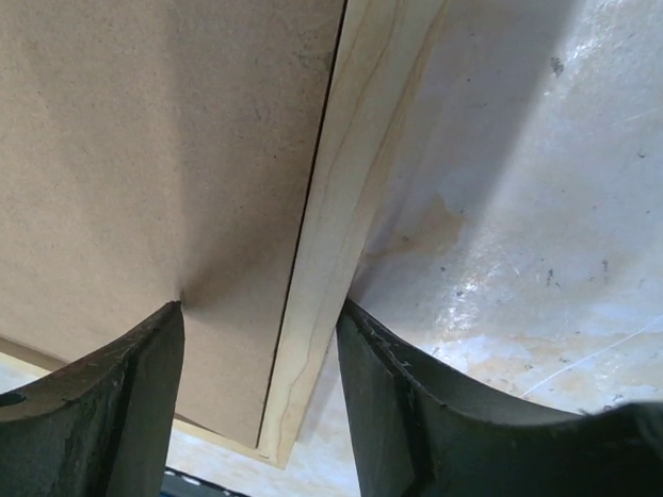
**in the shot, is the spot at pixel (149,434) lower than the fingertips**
Yes

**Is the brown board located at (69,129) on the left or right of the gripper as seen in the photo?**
Left

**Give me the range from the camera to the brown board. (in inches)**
~4.9 inches

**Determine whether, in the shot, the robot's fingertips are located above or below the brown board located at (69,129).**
Below

